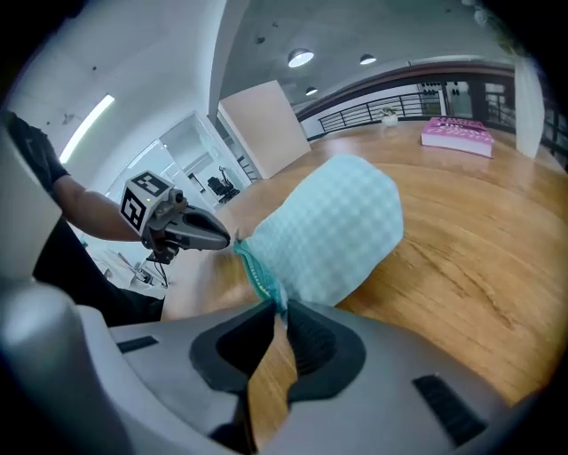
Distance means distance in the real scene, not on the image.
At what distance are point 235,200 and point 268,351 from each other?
503 mm

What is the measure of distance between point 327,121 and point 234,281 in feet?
23.53

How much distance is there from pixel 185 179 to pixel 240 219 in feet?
12.73

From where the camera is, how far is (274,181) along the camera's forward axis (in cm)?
41.6

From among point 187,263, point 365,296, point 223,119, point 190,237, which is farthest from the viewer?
point 223,119

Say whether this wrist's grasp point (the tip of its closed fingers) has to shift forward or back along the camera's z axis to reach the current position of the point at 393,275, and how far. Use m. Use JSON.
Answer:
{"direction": "back", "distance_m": 0.021}

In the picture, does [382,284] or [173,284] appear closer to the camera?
[382,284]

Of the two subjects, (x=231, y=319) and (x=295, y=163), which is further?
(x=295, y=163)

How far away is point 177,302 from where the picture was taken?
0.679 ft

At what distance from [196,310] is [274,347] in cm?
15.0

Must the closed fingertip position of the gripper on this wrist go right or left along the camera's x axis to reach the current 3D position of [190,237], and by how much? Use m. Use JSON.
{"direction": "left", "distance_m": 0.141}

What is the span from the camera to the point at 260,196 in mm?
372

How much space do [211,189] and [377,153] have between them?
5.00 meters

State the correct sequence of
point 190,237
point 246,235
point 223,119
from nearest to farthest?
point 190,237 < point 246,235 < point 223,119

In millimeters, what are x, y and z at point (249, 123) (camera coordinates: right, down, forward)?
(-117, -373, 368)

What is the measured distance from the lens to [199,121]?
74.14 inches

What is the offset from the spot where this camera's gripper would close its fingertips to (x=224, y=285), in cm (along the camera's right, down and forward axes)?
(-8.1, 2.3, 7.2)

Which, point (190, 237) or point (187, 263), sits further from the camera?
point (187, 263)

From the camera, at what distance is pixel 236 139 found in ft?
1.34

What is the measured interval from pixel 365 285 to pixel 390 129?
54.3cm

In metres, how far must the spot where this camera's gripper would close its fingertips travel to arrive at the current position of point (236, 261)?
0.12

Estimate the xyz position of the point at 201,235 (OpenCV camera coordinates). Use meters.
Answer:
(-0.133, 0.002, 0.195)

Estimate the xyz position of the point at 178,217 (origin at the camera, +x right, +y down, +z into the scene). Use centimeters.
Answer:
(-18.2, -2.8, 19.5)

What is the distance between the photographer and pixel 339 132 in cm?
56.8

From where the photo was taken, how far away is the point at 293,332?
86 mm

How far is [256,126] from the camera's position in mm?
383

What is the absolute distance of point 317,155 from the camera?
1.380 ft
